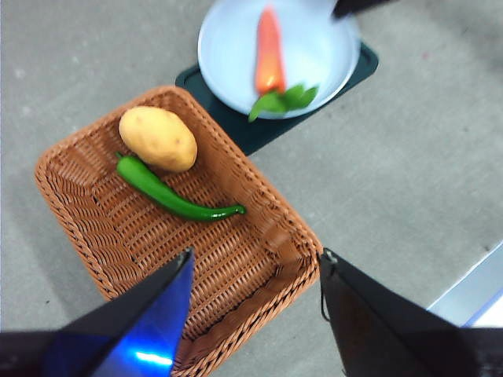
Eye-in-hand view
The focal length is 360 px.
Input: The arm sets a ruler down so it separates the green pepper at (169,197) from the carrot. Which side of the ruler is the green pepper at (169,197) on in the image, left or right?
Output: left
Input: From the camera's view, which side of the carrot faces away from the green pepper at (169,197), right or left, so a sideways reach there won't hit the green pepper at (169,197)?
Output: right
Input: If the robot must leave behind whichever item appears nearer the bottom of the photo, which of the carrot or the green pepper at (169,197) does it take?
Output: the carrot
